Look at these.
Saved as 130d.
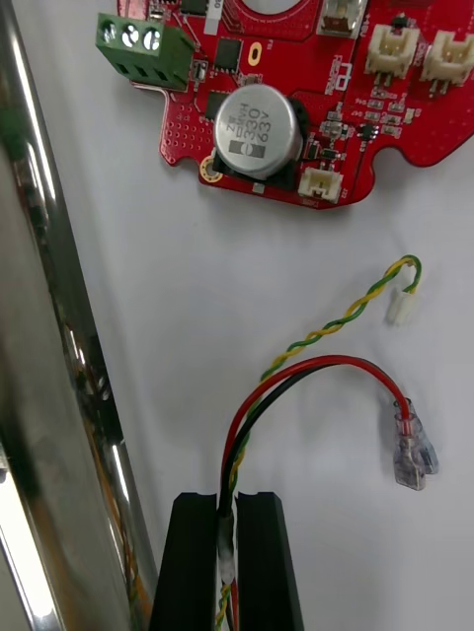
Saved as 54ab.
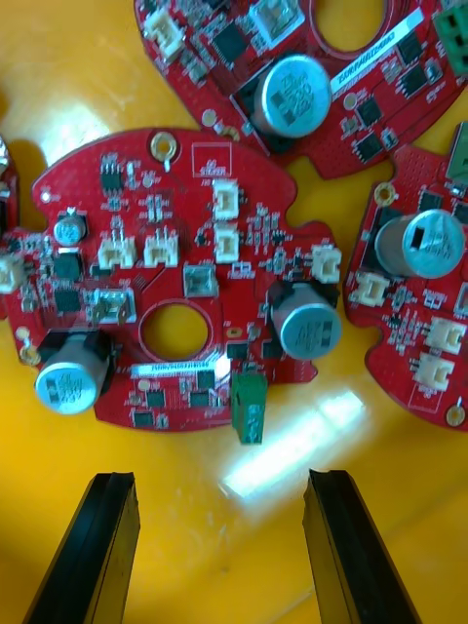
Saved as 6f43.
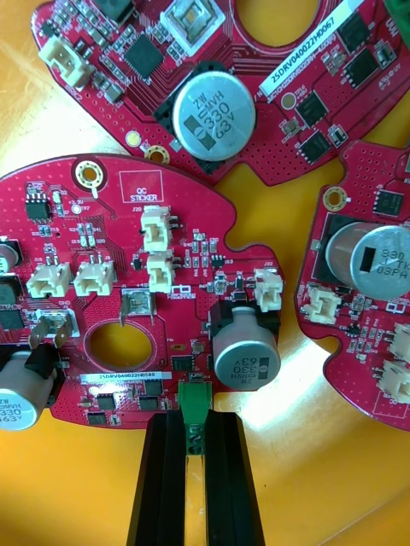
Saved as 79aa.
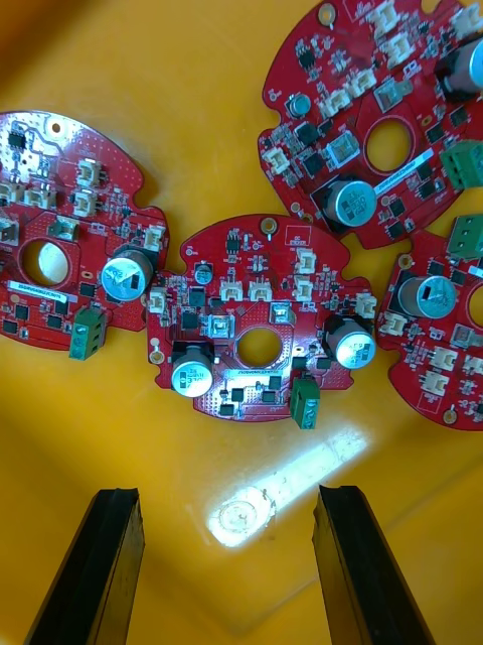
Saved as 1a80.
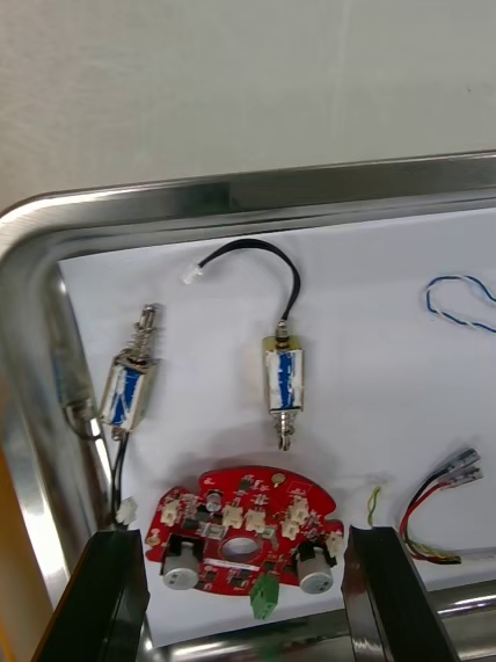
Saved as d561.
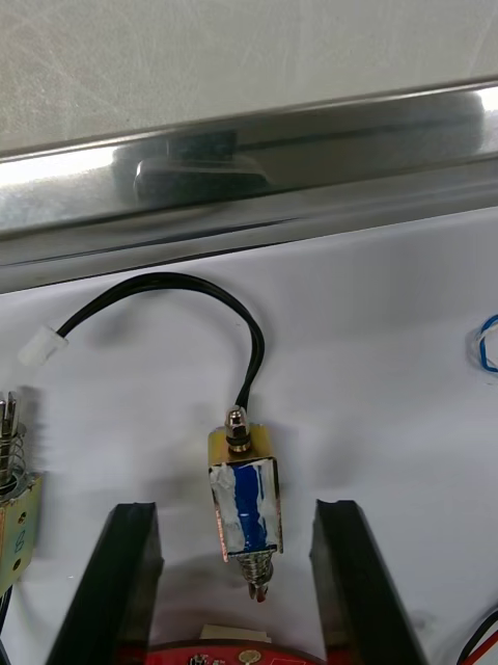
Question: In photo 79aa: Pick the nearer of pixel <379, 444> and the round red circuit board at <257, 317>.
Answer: round red circuit board at <257, 317>

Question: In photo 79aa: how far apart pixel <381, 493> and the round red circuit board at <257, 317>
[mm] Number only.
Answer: 114

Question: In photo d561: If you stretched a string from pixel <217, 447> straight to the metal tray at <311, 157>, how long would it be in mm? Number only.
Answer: 69

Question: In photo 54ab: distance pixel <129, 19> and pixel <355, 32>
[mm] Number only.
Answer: 58

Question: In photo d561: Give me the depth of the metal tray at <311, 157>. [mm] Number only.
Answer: 64

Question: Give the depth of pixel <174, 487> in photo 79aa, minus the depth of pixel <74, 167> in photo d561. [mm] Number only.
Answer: 129

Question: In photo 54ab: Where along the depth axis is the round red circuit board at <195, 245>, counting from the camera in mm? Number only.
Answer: 101

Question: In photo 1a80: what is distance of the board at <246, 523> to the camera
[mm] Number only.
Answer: 207

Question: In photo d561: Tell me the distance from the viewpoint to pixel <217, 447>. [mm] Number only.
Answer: 100

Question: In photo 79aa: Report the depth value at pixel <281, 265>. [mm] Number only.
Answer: 154

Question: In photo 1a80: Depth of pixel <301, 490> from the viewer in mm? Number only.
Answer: 204

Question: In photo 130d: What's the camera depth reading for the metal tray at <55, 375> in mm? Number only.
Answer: 105

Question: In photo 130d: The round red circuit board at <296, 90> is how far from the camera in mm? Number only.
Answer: 82

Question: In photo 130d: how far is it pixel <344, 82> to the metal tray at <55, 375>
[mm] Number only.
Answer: 99

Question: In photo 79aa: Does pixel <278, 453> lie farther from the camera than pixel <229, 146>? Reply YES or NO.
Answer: YES

